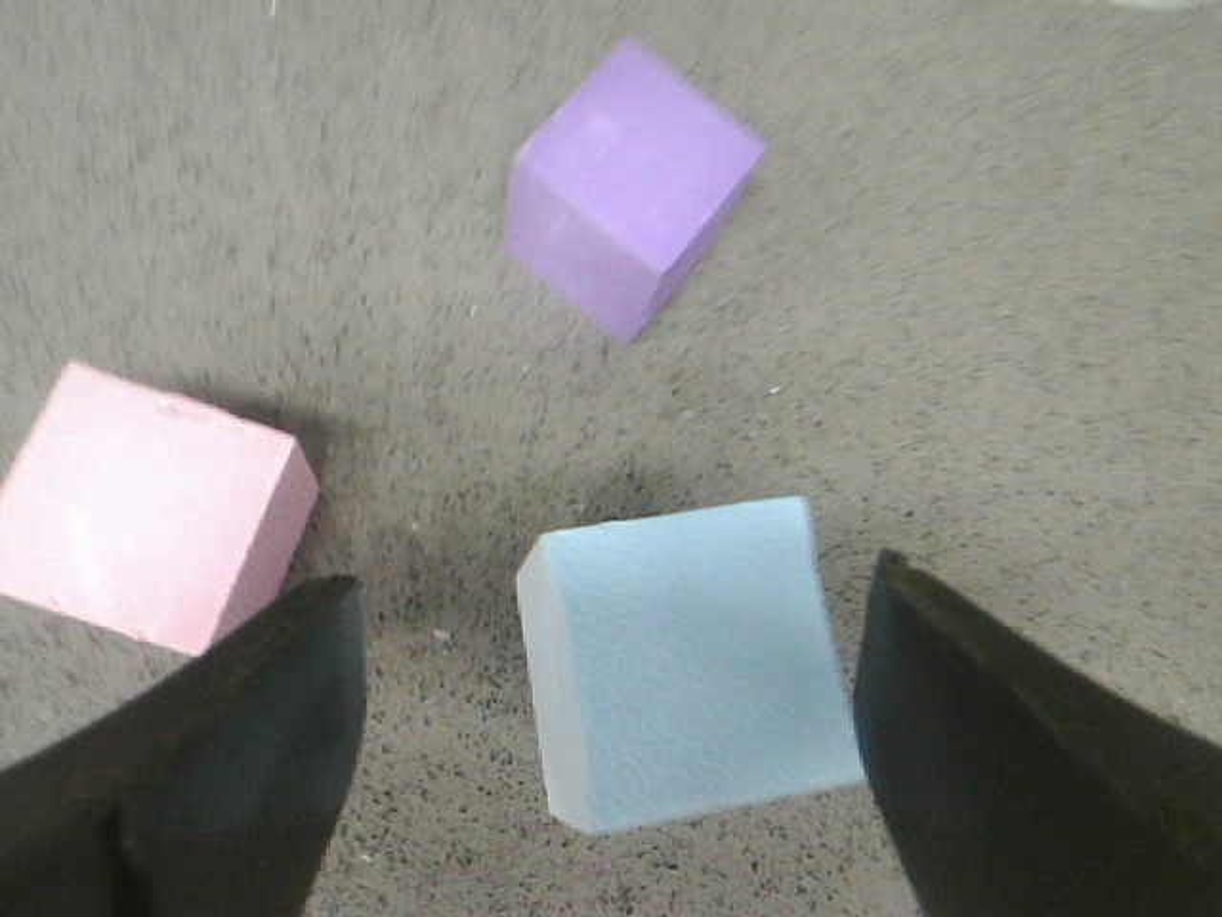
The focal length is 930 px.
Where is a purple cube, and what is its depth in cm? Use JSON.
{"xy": [625, 186], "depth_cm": 29.2}
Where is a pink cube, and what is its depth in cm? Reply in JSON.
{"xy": [155, 511], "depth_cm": 23.9}
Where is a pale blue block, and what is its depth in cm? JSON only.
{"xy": [684, 669], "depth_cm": 18.9}
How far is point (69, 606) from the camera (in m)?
0.230
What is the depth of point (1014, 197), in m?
0.395
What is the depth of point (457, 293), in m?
0.336
